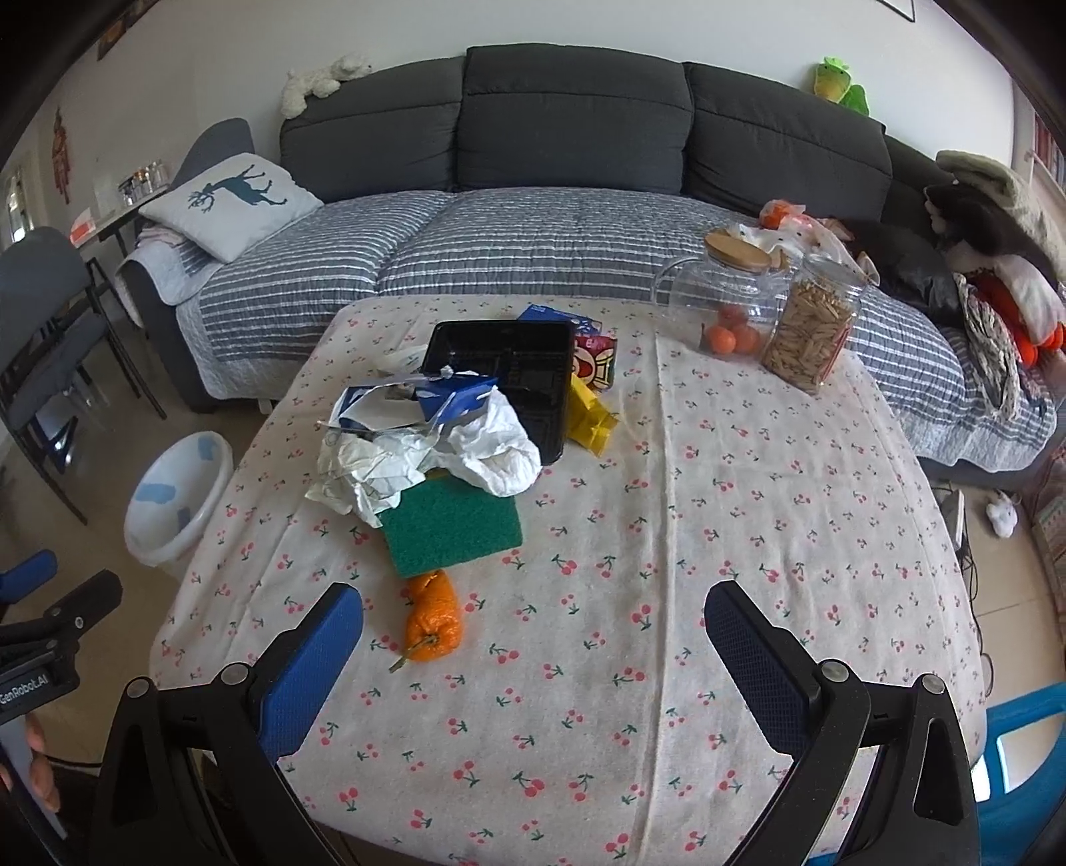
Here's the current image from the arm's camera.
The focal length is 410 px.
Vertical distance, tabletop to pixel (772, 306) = 7.2 centimeters
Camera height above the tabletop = 25.4 centimeters
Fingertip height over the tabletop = 13.2 centimeters
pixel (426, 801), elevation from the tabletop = 0.0 centimeters
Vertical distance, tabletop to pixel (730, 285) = 8.8 centimeters
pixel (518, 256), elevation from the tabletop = 4.6 centimeters
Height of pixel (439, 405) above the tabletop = 11.7 centimeters
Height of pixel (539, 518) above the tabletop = 0.0 centimeters
